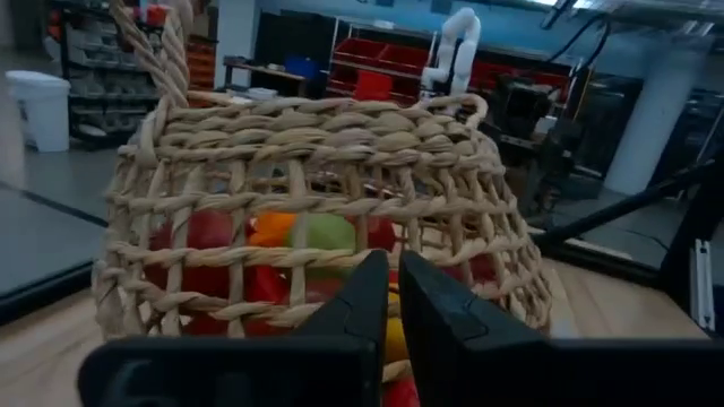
How far does the camera sit from the spot at (675, 68)?
Approx. 14.4 ft
Could you estimate how far the spot at (646, 85) is from the camera?
Approx. 14.8 ft
dist the spot at (646, 85) to the spot at (689, 43)?
Approx. 1.9 ft
What distance is the spot at (346, 150) from the camera at?
Approx. 0.6 ft
Check whether the distance from the camera to the spot at (458, 136) is below 0.4 ft.
No
Say the depth of the spot at (689, 43).
Approx. 14.1 ft
